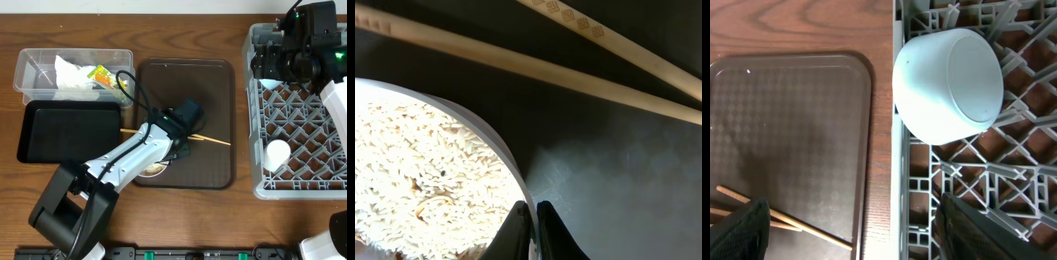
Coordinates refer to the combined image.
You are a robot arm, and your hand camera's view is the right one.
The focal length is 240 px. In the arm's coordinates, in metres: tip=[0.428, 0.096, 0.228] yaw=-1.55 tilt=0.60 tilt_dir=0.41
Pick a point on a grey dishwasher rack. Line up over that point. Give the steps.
Grey dishwasher rack: at (996, 188)
Going straight down, the gripper lands at: (893, 174)
Offset right in the picture: about 0.120 m
Offset up in the picture: about -0.013 m
Picture right, in the arm's axes = (cos(yaw), sin(yaw)) = (cos(-1.55), sin(-1.55)) = (0.021, -1.000)
Picture up, in the arm's axes = (-sin(yaw), cos(yaw)) = (1.000, 0.021)
Move = offset right * picture right + offset up * picture up = 0.120 * (0.021, -1.000) + (-0.013) * (1.000, 0.021) = (-0.010, -0.120) m
Target = tip + move = (0.428, 0.096) + (-0.010, -0.120) = (0.418, -0.024) m
Length of the move = sqrt((-0.010)^2 + (-0.120)^2) = 0.120 m
Lined up before the move (within 0.02 m)? 0.120 >= 0.02, so no
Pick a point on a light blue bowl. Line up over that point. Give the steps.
Light blue bowl: at (949, 82)
Going straight down, the gripper lands at: (893, 174)
Offset right in the picture: about 0.058 m
Offset up in the picture: about 0.087 m
Picture right, in the arm's axes = (cos(yaw), sin(yaw)) = (cos(-1.55), sin(-1.55)) = (0.021, -1.000)
Picture up, in the arm's axes = (-sin(yaw), cos(yaw)) = (1.000, 0.021)
Move = offset right * picture right + offset up * picture up = 0.058 * (0.021, -1.000) + 0.087 * (1.000, 0.021) = (0.088, -0.056) m
Target = tip + move = (0.428, 0.096) + (0.088, -0.056) = (0.516, 0.040) m
Length of the move = sqrt(0.088^2 + (-0.056)^2) = 0.104 m
Lined up before the move (within 0.02 m)? 0.104 >= 0.02, so no
